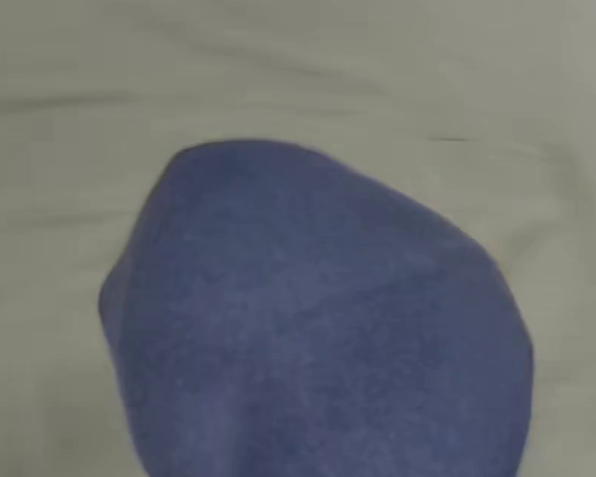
Question: camera to the spot at (x=44, y=217) distance pls
Answer in cm.
Answer: 21.7 centimetres

Question: What's the range from the camera to the spot at (x=569, y=426) in cm?
Answer: 20.6 centimetres

Question: Let me check the distance from the spot at (x=51, y=179) to the spot at (x=569, y=426). Answer in cm.
Answer: 34.4 centimetres

Question: What's the distance from my viewpoint to the spot at (x=51, y=179) in cm?
Answer: 22.7 centimetres

